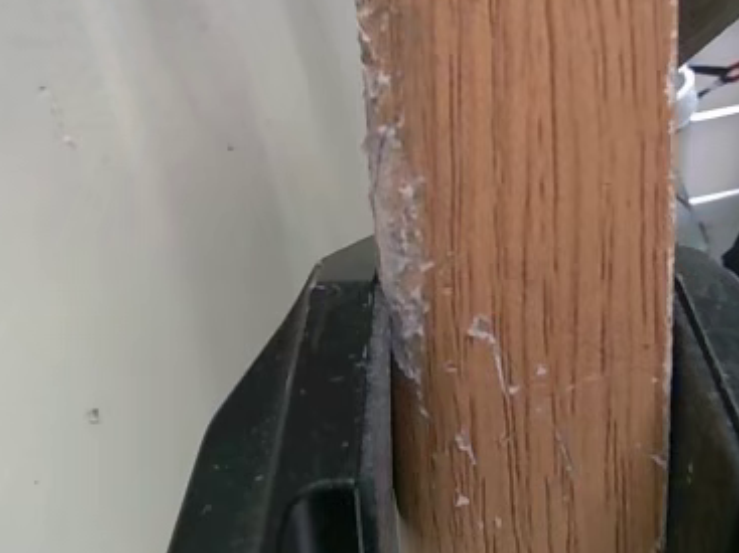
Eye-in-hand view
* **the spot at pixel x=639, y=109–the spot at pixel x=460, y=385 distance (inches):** 1.1
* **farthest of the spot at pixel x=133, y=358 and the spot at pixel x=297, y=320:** spot at pixel x=133, y=358
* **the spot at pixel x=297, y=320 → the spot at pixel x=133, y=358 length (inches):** 5.8
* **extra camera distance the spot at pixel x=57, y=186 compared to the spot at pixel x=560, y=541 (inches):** 4.8
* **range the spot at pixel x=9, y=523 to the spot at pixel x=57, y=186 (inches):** 3.0
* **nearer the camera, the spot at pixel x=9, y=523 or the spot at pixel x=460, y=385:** spot at pixel x=460, y=385
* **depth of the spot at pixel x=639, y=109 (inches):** 2.5
